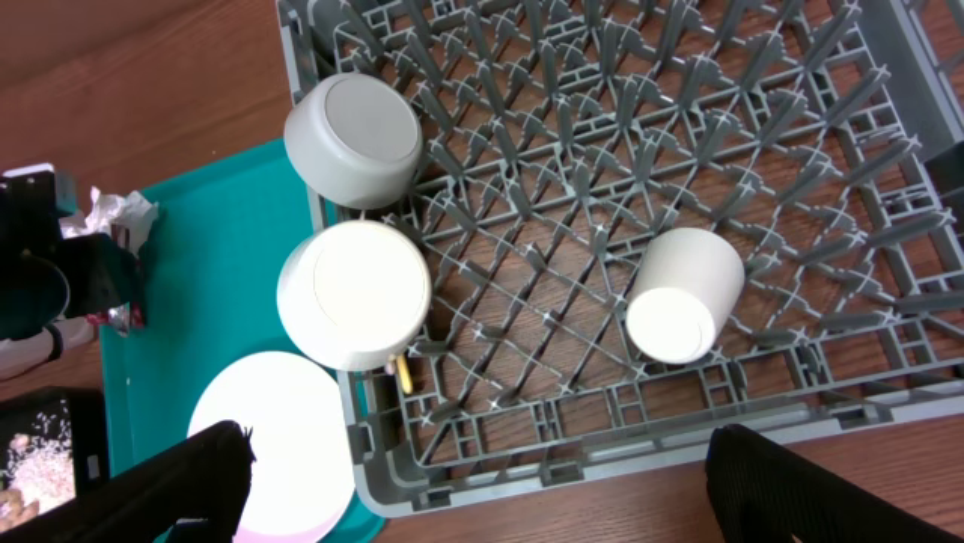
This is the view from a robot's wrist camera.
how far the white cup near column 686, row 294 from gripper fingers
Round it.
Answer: 25 centimetres
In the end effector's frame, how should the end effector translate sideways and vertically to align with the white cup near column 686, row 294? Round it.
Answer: right 13 centimetres; down 7 centimetres
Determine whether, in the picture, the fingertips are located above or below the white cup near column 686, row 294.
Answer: below
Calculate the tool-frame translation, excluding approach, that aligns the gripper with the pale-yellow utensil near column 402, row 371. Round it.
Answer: left 7 centimetres; down 19 centimetres
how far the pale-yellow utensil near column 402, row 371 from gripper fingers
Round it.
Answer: 35 centimetres
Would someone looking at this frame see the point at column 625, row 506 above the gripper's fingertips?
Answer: no
